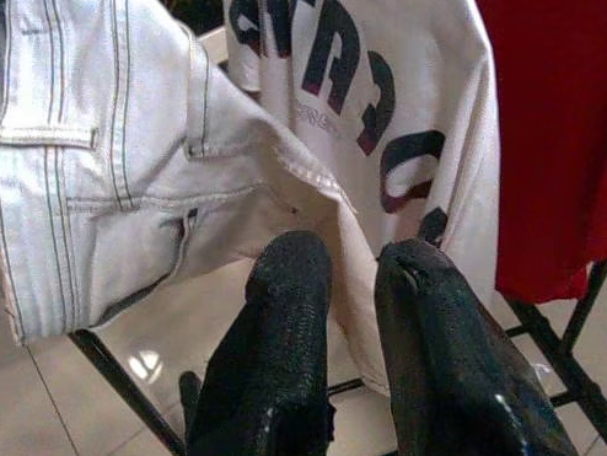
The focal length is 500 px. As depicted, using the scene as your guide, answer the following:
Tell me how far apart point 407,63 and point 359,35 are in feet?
0.183

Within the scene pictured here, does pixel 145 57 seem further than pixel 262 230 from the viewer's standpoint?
No

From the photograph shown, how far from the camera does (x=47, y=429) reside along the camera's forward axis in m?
0.900

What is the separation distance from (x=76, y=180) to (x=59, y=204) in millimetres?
14

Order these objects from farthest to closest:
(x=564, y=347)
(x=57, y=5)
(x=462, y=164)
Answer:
(x=564, y=347)
(x=462, y=164)
(x=57, y=5)

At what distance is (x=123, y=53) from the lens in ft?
0.780

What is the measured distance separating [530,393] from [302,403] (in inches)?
1.12

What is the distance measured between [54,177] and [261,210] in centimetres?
13.0

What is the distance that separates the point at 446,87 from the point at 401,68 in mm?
38

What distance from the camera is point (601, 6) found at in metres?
0.301

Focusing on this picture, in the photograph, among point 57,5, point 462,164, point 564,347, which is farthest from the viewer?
point 564,347

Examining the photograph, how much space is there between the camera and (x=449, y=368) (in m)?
0.063

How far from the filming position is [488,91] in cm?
28.8

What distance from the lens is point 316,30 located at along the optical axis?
0.405m

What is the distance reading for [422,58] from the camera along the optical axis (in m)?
0.311

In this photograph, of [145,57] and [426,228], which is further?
[426,228]

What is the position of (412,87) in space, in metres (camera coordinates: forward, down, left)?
(0.328, -0.093, -0.072)

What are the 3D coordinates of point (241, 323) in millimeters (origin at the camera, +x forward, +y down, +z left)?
(72, 14, 9)

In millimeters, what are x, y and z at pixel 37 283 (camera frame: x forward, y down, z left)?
(248, 27, 130)

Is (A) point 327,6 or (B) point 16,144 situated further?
(A) point 327,6

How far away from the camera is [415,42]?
309 mm

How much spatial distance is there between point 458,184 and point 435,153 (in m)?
0.031

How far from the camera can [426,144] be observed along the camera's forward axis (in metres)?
0.341
